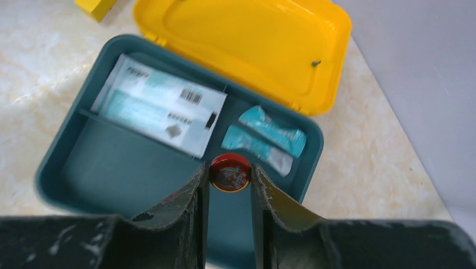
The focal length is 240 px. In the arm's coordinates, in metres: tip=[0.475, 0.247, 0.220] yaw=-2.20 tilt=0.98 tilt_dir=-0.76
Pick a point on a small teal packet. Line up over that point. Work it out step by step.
Small teal packet: at (288, 138)
Going straight down, the gripper lands at: (231, 169)
Error right in the image ≈ 0.072 m
Error up in the image ≈ 0.027 m
Image right, in the arm's axes = (cos(yaw), sin(yaw)) = (cos(-2.20), sin(-2.20)) = (-0.589, -0.808)
Image up, in the arm's axes = (-sin(yaw), cos(yaw)) = (0.808, -0.589)
Move = error right × image right + error up × image up = 0.072 × (-0.589, -0.808) + 0.027 × (0.808, -0.589) = (-0.021, -0.074) m
New position = tip + move = (0.475, 0.247) + (-0.021, -0.074) = (0.454, 0.173) m
Length of the move = √((-0.021)² + (-0.074)²) = 0.077 m
Already lined up (within 0.02 m)? 0.077 ≥ 0.02, so no
